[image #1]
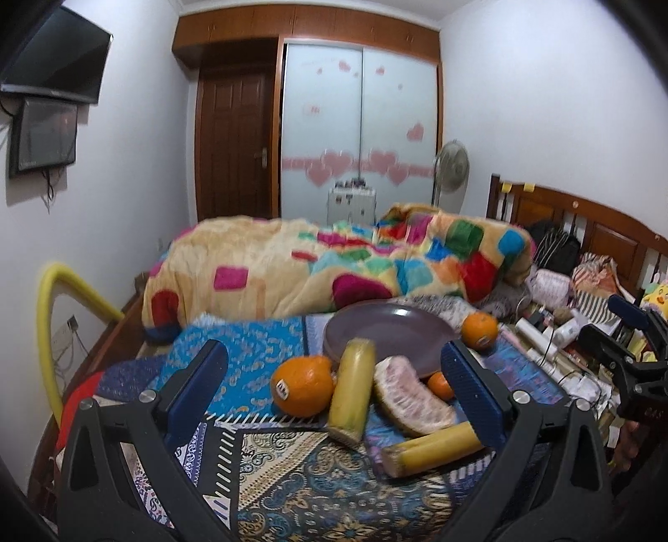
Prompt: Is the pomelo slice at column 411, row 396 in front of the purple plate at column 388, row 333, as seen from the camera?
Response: yep

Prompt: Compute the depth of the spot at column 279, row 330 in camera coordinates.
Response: 0.391 meters

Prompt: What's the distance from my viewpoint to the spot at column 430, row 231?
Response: 0.943 meters

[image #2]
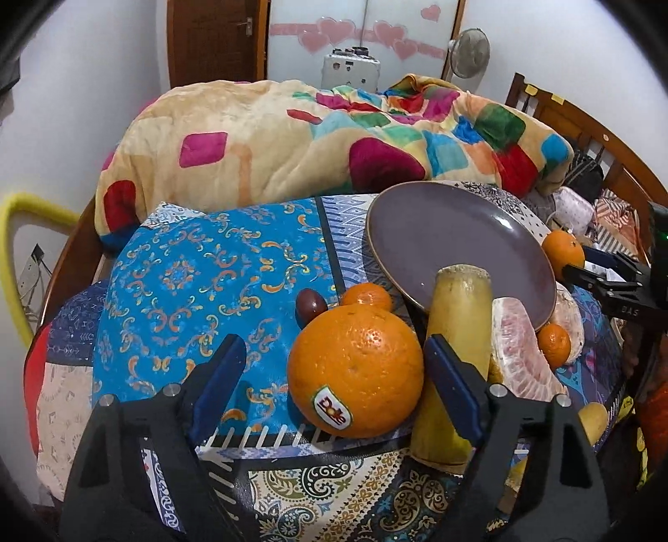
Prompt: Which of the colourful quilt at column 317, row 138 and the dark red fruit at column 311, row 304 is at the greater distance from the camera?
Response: the colourful quilt

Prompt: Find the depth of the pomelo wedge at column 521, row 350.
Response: 0.119 meters

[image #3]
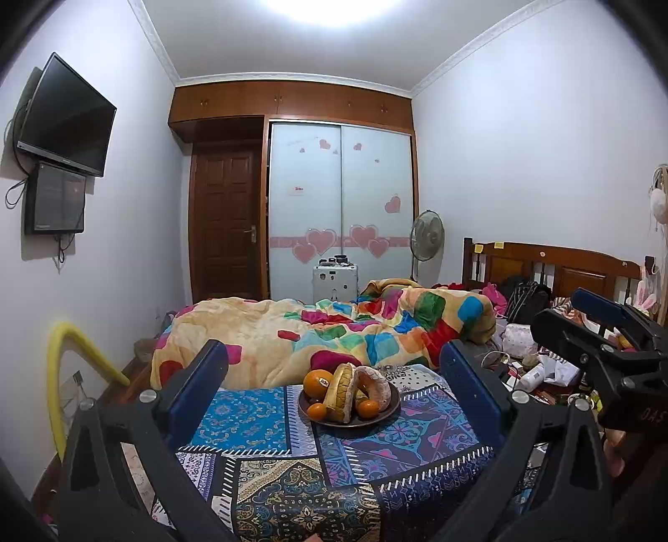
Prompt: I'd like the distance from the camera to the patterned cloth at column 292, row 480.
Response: 0.256 meters

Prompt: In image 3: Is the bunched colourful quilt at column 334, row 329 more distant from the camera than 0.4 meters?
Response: yep

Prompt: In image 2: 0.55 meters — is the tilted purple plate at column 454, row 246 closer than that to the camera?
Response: yep

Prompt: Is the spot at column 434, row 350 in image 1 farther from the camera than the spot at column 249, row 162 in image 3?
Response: nope

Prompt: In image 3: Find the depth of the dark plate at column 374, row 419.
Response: 0.383 meters

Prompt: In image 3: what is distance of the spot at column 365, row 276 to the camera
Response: 2.463 meters

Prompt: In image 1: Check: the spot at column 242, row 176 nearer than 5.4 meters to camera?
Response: yep

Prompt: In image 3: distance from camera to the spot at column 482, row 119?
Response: 1.445 meters

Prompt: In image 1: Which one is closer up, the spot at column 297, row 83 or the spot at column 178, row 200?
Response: the spot at column 297, row 83

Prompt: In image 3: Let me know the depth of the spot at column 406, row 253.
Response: 2.538 meters

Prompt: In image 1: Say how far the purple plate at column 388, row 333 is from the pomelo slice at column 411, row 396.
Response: 0.153 meters

